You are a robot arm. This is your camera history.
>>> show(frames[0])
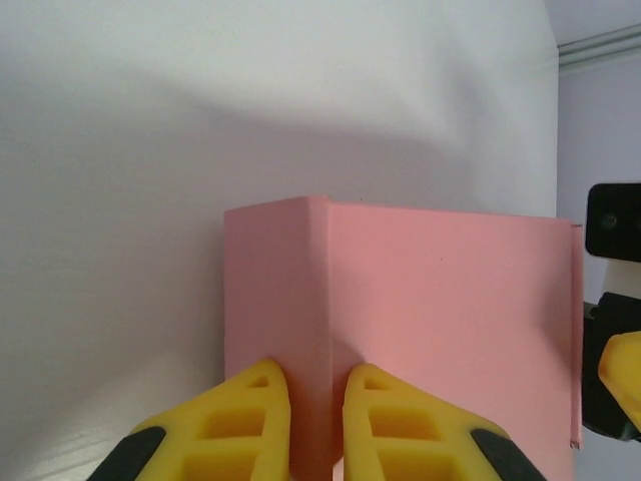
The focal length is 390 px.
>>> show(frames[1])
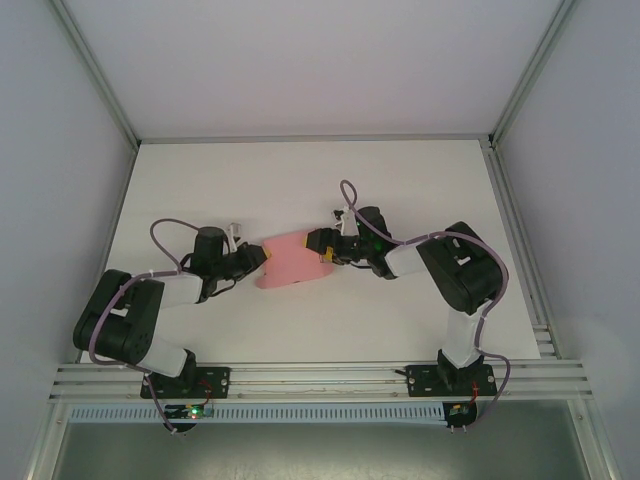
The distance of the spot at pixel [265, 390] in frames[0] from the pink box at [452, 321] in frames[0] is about 7.1 centimeters.
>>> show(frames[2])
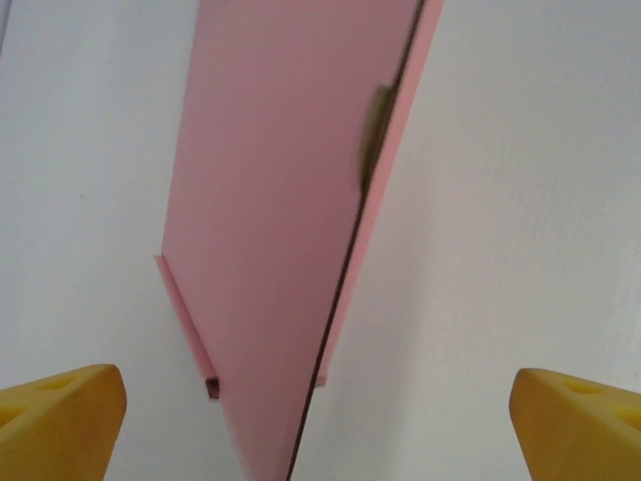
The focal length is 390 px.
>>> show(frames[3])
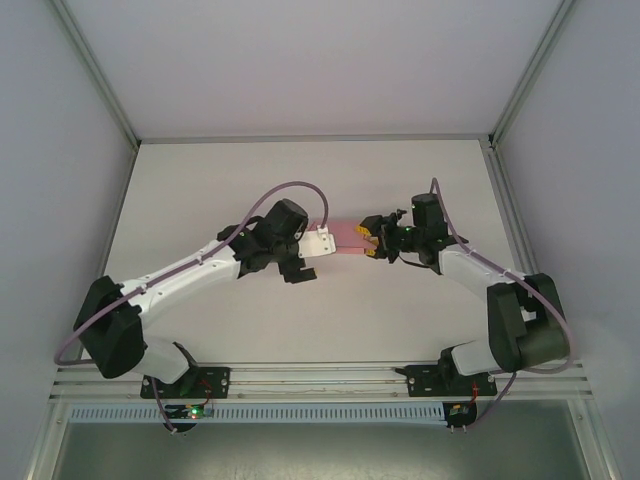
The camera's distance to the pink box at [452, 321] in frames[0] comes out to 12.4 centimeters.
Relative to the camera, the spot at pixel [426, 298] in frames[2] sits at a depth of 22.5 centimeters.
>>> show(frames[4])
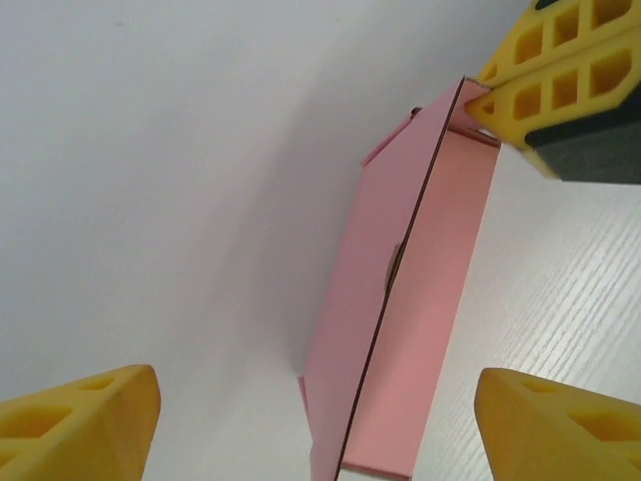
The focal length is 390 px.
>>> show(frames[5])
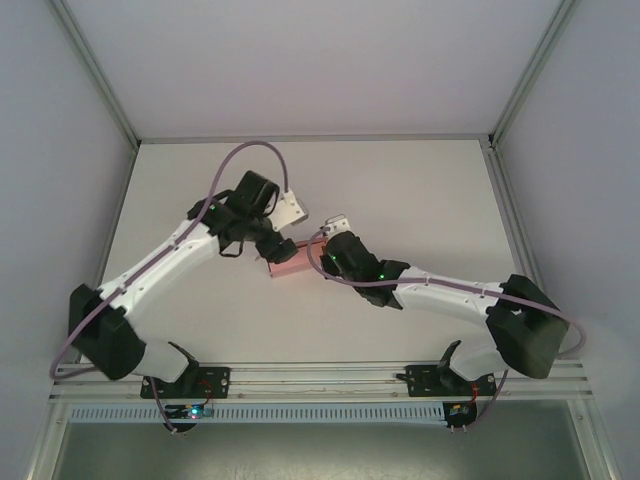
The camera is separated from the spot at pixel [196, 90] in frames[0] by 11.7 centimeters.
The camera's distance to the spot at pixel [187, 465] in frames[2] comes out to 26.8 centimeters.
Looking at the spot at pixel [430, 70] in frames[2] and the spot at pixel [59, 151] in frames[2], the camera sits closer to the spot at pixel [430, 70] in frames[2].
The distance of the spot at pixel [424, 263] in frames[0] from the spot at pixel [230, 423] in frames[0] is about 6.8 centimeters.
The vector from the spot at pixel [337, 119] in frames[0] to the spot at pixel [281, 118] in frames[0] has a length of 3.7 centimeters.
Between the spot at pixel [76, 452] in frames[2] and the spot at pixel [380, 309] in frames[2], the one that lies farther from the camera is the spot at pixel [380, 309] in frames[2].
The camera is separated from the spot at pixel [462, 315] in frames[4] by 25.8 centimeters.
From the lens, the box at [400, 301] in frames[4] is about 16.1 centimeters away.
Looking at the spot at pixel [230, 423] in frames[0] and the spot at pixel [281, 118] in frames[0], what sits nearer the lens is the spot at pixel [230, 423] in frames[0].
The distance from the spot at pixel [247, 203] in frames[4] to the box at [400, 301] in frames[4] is 16.0 centimeters.
